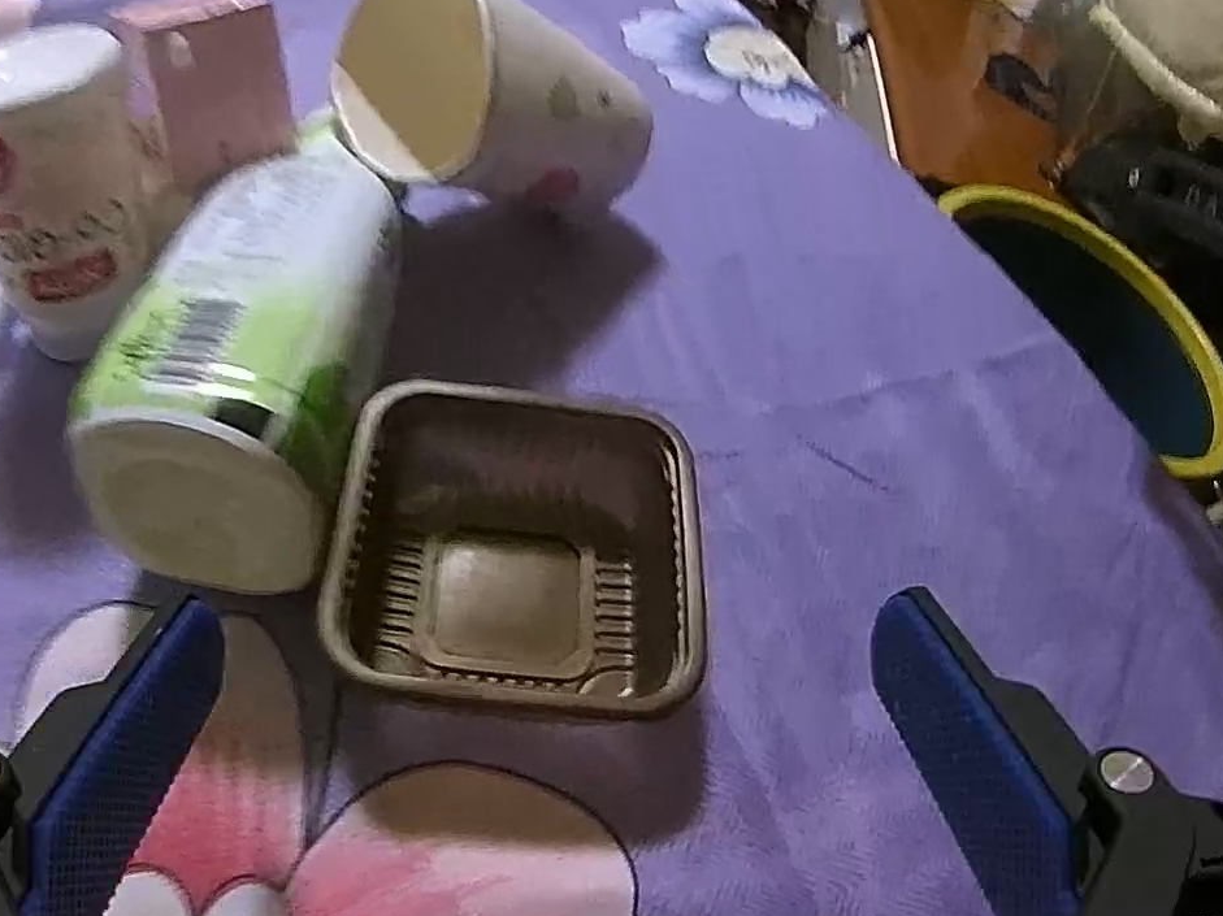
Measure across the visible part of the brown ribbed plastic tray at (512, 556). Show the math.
Actual size ≈ 7.1 cm
Edge pixels: (335, 530), (701, 569)
Size in the image = √((701 - 335)² + (569 - 530)²) = 368 px
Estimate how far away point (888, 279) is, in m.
0.273
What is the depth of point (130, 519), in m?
0.138
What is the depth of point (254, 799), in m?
0.132
